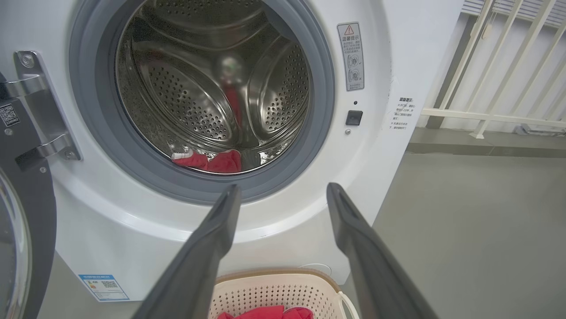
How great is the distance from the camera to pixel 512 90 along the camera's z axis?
4.152 ft

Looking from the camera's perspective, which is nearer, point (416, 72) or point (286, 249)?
point (416, 72)

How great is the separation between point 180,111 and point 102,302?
1.739 ft

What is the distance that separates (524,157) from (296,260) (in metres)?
1.928

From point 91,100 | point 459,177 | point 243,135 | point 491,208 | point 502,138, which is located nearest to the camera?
point 91,100

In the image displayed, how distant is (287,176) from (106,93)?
29.0cm

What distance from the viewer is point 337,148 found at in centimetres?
35.1

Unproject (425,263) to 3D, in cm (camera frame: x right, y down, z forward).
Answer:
(45.8, 29.8, 68.0)

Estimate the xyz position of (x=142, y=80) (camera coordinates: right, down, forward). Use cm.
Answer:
(-39.9, -25.6, 59.4)

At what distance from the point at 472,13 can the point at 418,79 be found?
4.238 ft

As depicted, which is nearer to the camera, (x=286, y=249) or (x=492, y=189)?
(x=286, y=249)

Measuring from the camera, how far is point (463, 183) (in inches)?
43.59

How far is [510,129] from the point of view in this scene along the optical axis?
147.3cm

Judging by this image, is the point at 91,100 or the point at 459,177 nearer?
the point at 91,100

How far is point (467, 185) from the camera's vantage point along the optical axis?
3.569 feet

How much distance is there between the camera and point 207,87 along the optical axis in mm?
619

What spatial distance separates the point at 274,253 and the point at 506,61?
1.712 meters

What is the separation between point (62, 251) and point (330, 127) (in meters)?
0.527

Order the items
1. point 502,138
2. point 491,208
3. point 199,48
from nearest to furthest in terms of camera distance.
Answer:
1. point 199,48
2. point 491,208
3. point 502,138

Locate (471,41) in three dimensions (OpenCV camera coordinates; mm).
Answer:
(1028, -713, 1117)

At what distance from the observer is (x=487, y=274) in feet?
2.154

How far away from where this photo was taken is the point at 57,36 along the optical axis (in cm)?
22.2

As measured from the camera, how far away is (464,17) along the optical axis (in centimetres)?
108.3
